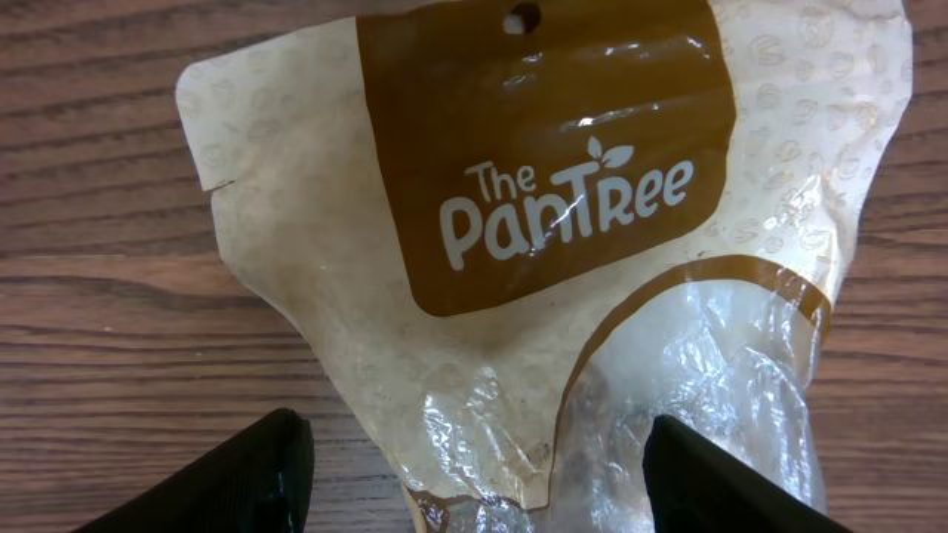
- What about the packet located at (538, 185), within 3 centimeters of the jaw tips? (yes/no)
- No
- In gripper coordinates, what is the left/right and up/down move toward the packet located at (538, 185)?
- Right by 1.3 centimeters and up by 4.6 centimeters
